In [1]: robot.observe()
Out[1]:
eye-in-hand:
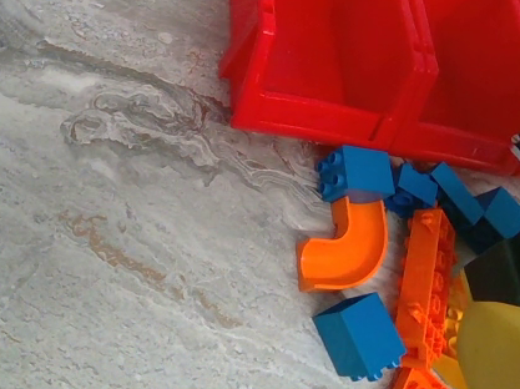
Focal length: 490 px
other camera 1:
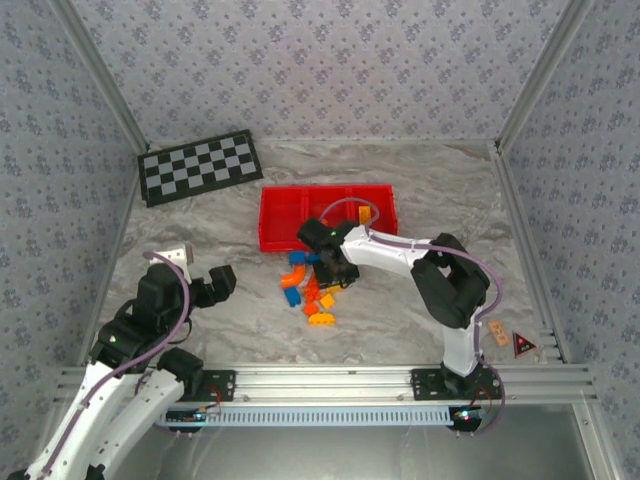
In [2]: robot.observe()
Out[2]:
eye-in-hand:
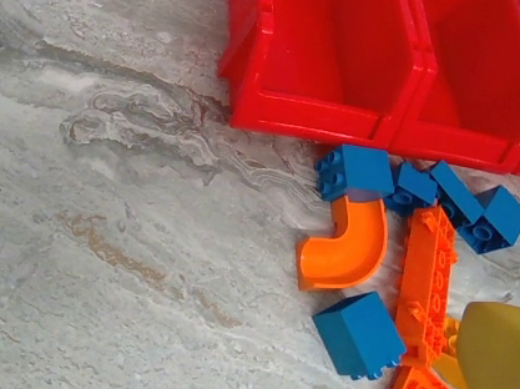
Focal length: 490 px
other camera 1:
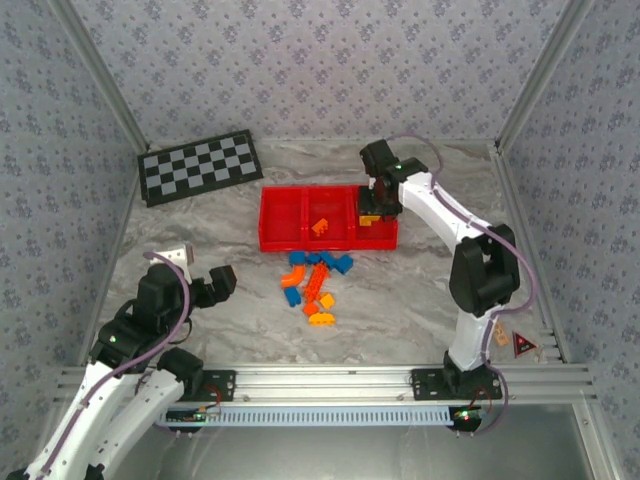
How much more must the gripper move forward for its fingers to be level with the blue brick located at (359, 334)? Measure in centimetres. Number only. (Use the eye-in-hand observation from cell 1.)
14.2

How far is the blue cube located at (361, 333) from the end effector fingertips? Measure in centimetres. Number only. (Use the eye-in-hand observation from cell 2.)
22.4

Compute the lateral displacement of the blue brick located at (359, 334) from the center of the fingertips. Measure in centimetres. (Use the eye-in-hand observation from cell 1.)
right: 8.8

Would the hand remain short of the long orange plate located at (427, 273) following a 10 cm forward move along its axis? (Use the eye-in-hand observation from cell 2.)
Yes.

